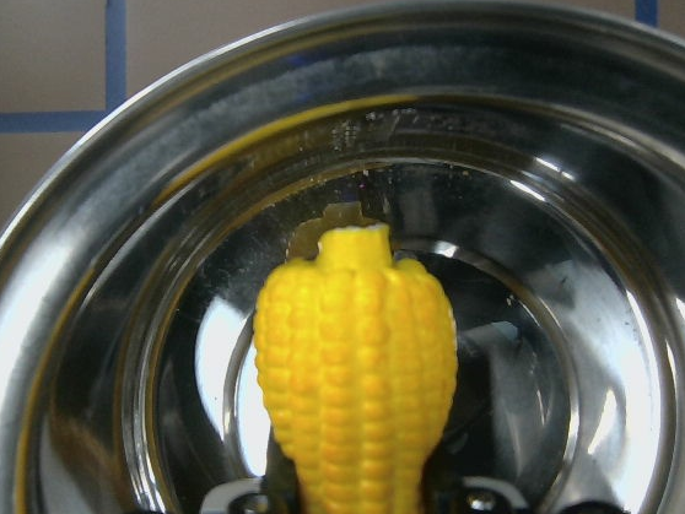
Q1. How far are the gripper fingertips from the corn at pixel (357, 341), in centimetres? Just the number.
A1. 4.6

